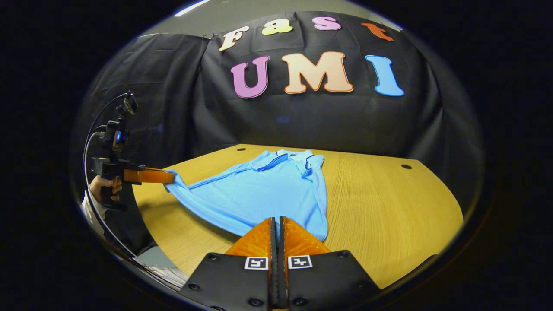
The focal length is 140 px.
The distance from the camera to pixel column 352, row 73 is 483mm.
Between pixel column 171, row 172 and pixel column 335, row 91, the one closer to the camera is pixel column 171, row 172.
Pixel column 307, row 198 appears at a camera distance of 293mm.
The depth of pixel column 280, row 172 is 436mm.
The estimated depth of pixel column 317, row 85 from the camera is 587mm.
Looking through the camera, pixel column 365, row 109 is about 530mm away.
Pixel column 317, row 85 lies at a distance from pixel column 280, row 172 of about 531mm.
Pixel column 352, row 73 and pixel column 335, row 91 are 162mm apart.
